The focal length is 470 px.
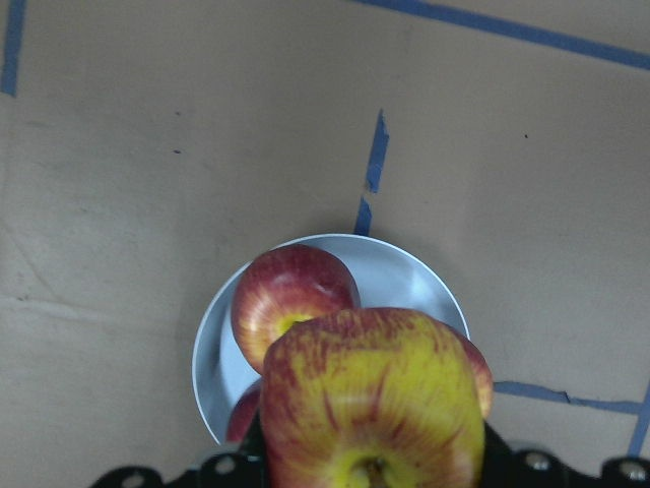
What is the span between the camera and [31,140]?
0.296 metres

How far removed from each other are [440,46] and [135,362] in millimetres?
289

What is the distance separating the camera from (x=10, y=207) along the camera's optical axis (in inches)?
11.87

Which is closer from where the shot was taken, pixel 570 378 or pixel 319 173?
pixel 319 173

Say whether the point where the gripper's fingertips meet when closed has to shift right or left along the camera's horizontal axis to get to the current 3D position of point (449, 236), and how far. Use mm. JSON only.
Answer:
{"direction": "right", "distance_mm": 70}

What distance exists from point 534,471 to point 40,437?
0.342m

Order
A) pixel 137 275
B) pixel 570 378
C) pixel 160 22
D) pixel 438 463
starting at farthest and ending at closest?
1. pixel 570 378
2. pixel 137 275
3. pixel 160 22
4. pixel 438 463

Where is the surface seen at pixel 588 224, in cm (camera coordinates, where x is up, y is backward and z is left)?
(1.4, -32.1, -17.8)

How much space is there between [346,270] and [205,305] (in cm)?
10.8

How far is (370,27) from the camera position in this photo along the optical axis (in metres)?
0.295

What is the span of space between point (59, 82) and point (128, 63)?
0.146ft

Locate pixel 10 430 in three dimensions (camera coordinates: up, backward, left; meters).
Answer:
(-0.129, -0.325, 0.219)

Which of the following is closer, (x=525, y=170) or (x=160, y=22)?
(x=160, y=22)

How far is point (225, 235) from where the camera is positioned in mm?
311

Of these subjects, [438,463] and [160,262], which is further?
[160,262]

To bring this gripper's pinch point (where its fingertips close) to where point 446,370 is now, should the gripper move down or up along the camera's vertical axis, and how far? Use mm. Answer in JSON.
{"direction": "up", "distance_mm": 24}

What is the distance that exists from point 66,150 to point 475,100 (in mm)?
263

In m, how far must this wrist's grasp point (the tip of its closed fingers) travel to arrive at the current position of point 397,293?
0.163

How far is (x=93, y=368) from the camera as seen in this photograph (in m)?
0.321

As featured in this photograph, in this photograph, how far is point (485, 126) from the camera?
307 millimetres

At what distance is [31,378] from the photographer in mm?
320

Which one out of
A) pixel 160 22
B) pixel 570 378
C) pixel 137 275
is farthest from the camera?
pixel 570 378

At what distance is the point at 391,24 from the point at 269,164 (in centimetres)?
11.6

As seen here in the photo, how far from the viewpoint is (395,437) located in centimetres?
11.7

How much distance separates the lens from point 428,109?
0.304 m

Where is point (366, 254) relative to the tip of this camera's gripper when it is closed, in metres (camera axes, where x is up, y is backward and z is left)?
(0.051, -0.142, -0.013)

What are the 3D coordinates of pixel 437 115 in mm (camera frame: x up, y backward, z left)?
(83, -305, -71)
